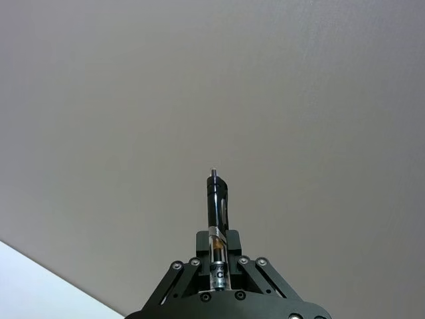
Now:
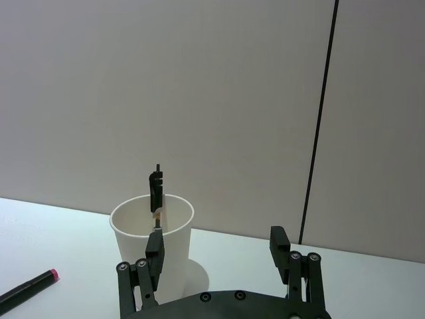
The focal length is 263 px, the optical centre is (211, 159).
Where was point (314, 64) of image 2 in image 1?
out of view
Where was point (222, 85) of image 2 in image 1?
[344, 179]
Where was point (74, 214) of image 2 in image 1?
[56, 286]
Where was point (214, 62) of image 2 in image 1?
[341, 143]
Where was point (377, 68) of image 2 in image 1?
out of view
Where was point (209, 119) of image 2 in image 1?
[305, 221]
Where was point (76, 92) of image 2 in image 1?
[129, 127]
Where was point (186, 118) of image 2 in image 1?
[270, 208]
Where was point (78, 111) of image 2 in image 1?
[122, 150]
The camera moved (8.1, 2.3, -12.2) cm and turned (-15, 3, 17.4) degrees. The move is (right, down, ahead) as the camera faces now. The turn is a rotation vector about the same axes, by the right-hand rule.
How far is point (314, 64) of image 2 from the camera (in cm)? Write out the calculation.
Match in image 1: out of view, so can't triangulate
Estimated depth ≈ 31.2 cm
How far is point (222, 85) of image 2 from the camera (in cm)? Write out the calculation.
Match in image 1: (344, 179)
Lens distortion: small
With the camera's turn undone = (344, 179) rotated by (15, -3, -17.4) degrees = (321, 71)
Shift in x = 321 - 222 = 99 px
Pixels from centre = 321 - 211 = 110 px
Depth = (focal length · move right - pixels from centre · move ahead) / shift = (263 · 8.1 - 110 · (-12.2)) / 99 = (2130.3 - (-1342)) / 99 = 3472.3 / 99 = 35.1 cm
